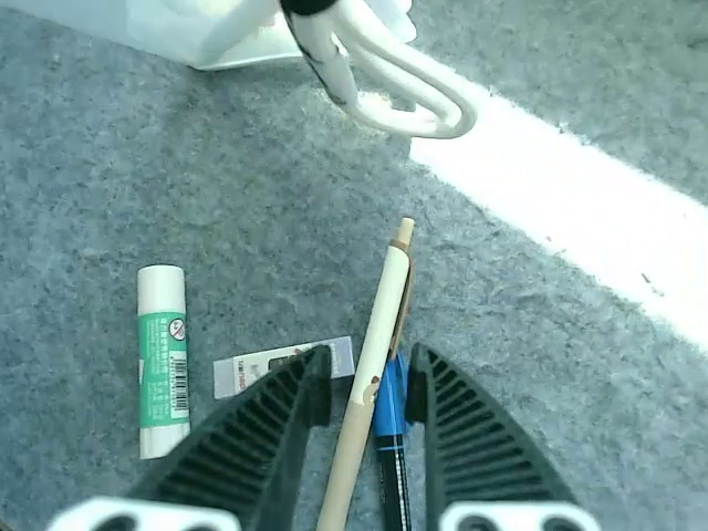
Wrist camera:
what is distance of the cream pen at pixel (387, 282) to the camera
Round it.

Depth: 20 centimetres.

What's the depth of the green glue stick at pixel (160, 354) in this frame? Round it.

21 centimetres from the camera.

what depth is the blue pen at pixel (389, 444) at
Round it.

The blue pen at pixel (389, 444) sits about 20 centimetres away.

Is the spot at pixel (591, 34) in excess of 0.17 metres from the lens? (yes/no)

Yes.

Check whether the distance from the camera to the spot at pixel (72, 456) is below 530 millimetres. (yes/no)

Yes.

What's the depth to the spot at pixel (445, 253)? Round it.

Somewhere near 23 centimetres.

